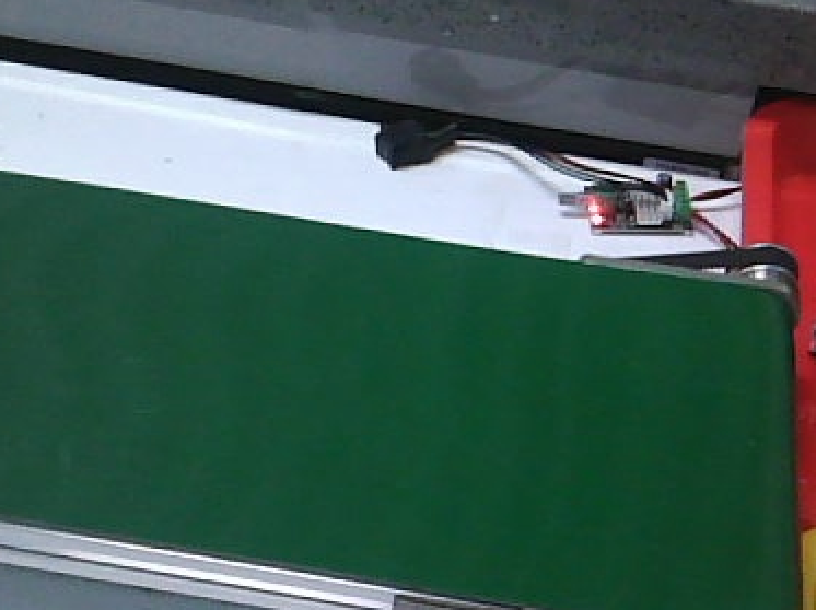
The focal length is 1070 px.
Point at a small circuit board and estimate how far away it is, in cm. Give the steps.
Pixel: (615, 206)
Edge pixels: (563, 204), (690, 204)
Size in the image = 690 − 563 = 127 px
Actual size ≈ 6.0 cm
Depth = focal length × actual size / size in the image = 1070 × 6.0 / 127 = 50.6 cm
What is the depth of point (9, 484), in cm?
30.4
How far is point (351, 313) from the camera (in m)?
0.359
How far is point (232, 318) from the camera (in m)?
0.354
